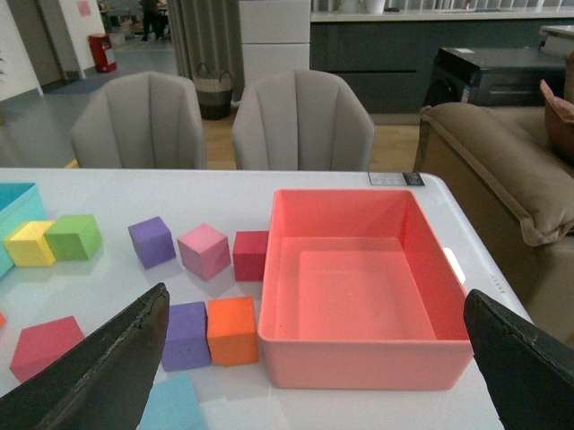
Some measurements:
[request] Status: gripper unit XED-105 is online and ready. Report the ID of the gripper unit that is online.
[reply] The gripper unit's ID is XED-105.
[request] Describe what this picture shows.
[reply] Colorful blocks lie on a white table beside an empty coral-pink plastic bin, with two beige chairs behind the table, a brown sofa-like seat to the right, cabinets in the background and dark gripper fingers at the lower edges.
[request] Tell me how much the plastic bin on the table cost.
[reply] I can't tell what the bin cost from a photo.
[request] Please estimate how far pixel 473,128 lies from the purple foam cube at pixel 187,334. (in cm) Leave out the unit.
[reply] 131.5
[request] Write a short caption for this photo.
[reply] A robot gripper's view of colorful blocks and an empty bin on a white tabletop.
